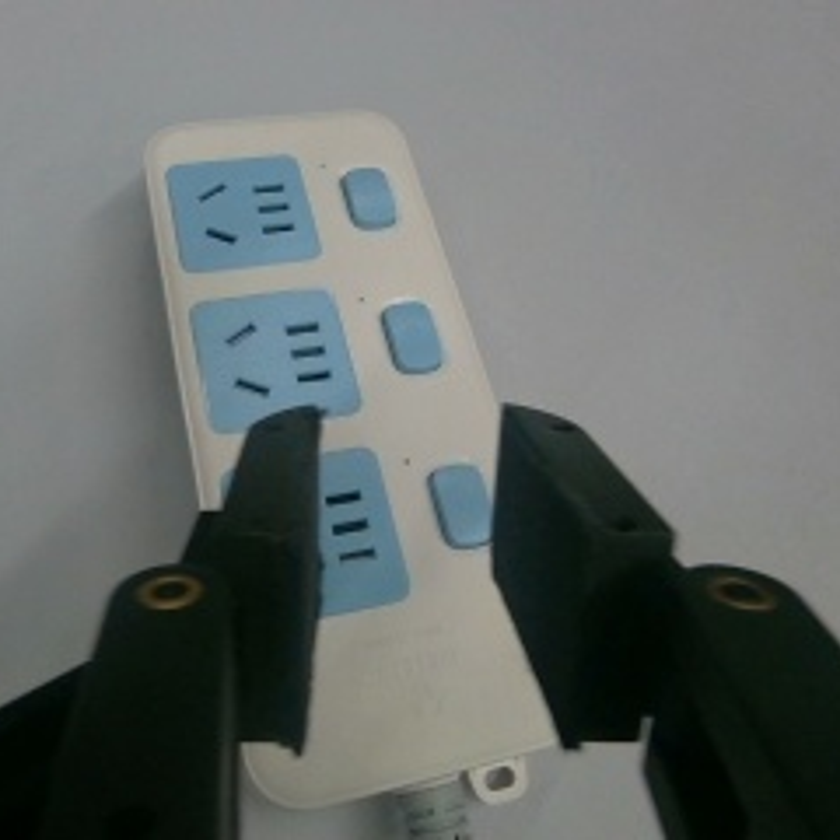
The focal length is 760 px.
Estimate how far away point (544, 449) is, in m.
0.091
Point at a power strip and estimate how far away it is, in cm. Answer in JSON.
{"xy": [309, 292], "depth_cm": 18.1}
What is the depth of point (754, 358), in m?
0.227
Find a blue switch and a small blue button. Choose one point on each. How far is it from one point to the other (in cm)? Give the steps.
Blue switch: at (414, 341), depth ≈ 17.9 cm
Small blue button: at (460, 495), depth ≈ 16.6 cm
Offset in the image plane ≈ 3.6 cm
Depth offset = 17.9 - 16.6 = 1.3 cm
Straight-line distance = √(offset in the image plane² + depth offset²) = √(3.6² + 1.3²) = 3.8 cm
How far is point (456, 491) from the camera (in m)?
0.166
